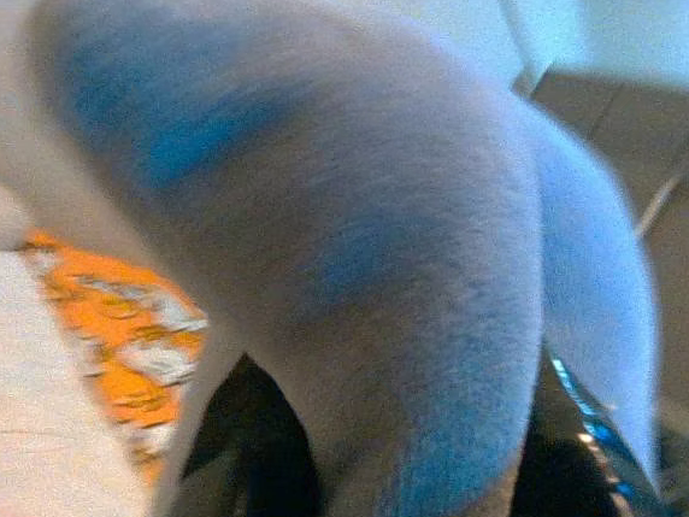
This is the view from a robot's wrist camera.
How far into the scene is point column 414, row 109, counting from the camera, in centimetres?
In this image, the depth of point column 414, row 109 is roughly 6.2 cm.
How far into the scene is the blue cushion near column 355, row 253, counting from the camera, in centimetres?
In this image, the depth of the blue cushion near column 355, row 253 is roughly 5.9 cm.
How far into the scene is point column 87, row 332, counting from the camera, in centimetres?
In this image, the depth of point column 87, row 332 is roughly 82.8 cm.
